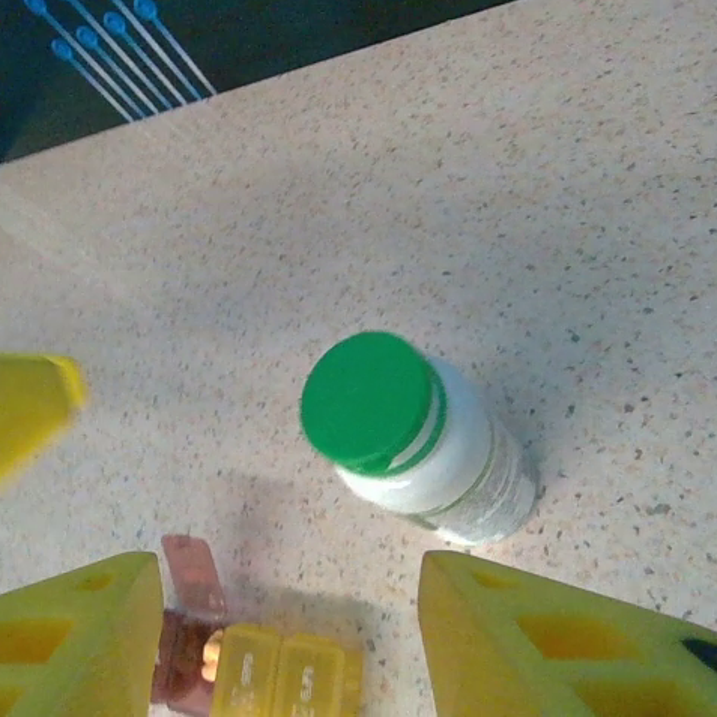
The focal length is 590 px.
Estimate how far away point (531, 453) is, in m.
0.24
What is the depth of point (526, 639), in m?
0.06
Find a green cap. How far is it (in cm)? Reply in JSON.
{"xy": [370, 393], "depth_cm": 16.2}
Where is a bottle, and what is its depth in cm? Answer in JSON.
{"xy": [406, 432], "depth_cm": 15.1}
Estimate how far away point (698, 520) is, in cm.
19.7
